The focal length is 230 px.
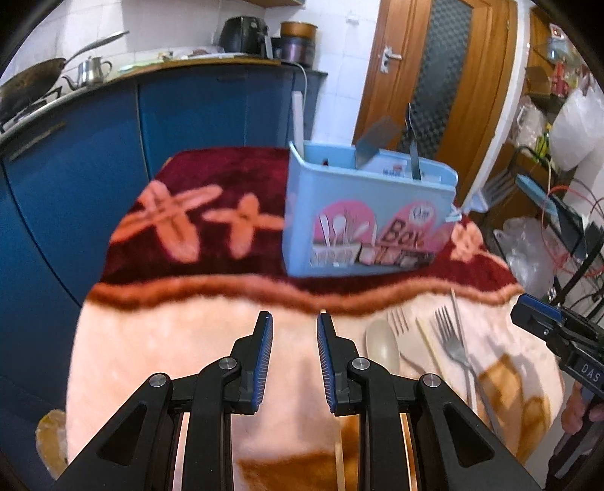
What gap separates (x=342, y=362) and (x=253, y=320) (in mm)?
111

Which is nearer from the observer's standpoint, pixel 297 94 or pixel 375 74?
pixel 297 94

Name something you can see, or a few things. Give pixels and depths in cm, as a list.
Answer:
- beige spoon [383,344]: 17.3 cm
- metal fork [453,348]: 17.2 cm
- blanket-covered table [151,340]: 14.9 cm
- light blue utensil box [370,223]: 18.2 cm

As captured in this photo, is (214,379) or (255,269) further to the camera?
(255,269)

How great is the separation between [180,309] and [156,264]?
0.063 metres

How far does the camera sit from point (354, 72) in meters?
1.074

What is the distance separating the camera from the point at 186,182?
309 millimetres

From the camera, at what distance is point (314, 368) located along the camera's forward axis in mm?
157

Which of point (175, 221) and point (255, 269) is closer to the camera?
point (255, 269)

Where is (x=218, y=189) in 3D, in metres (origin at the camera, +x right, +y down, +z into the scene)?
(-0.109, -0.095, 0.301)

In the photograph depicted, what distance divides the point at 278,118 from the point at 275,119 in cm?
2.8

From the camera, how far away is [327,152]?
194mm

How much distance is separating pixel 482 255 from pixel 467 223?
83mm

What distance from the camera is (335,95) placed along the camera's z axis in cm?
123.3

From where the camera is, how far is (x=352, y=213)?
172 mm

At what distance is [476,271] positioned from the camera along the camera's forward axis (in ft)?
0.835

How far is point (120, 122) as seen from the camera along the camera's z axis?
14.59 inches

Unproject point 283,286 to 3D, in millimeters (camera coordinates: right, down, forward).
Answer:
(-12, 25, 204)
